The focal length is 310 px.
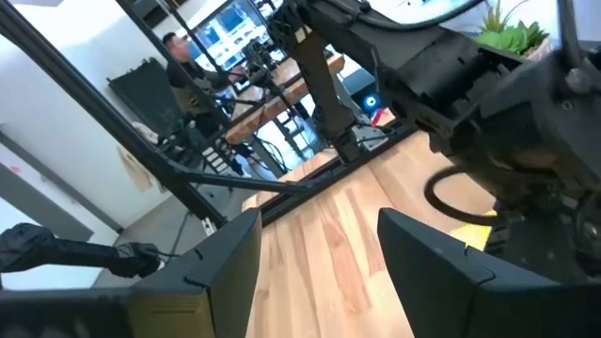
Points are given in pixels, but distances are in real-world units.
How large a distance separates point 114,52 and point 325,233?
13.303 feet

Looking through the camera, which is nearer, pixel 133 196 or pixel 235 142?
pixel 235 142

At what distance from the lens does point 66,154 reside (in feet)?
12.15

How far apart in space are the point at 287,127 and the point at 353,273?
1.82 m

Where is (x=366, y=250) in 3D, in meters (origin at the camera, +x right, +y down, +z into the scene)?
(0.109, 0.135, 0.507)

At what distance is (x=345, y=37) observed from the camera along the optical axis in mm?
300

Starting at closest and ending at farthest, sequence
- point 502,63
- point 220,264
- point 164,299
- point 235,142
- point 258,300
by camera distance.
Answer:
1. point 164,299
2. point 220,264
3. point 502,63
4. point 258,300
5. point 235,142

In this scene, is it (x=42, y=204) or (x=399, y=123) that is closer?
(x=399, y=123)

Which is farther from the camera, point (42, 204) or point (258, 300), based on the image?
point (42, 204)

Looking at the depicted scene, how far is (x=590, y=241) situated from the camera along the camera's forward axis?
19.3 cm

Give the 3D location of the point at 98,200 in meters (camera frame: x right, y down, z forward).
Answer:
(-2.661, 0.408, 3.984)

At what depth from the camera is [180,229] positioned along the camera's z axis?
10.529 ft

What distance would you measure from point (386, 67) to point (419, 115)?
4.9cm

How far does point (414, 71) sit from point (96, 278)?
14.154ft

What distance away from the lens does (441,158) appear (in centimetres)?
56.8

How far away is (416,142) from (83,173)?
4.36m

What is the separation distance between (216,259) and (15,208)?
4.67 meters

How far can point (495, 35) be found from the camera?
461 millimetres

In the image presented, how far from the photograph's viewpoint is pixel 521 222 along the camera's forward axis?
24.3 cm

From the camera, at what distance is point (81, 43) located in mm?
3517

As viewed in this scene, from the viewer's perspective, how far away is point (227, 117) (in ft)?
6.32

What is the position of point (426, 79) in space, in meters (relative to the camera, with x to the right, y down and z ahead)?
(0.096, -0.068, 0.233)

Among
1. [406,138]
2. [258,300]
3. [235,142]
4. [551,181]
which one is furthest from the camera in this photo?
[235,142]
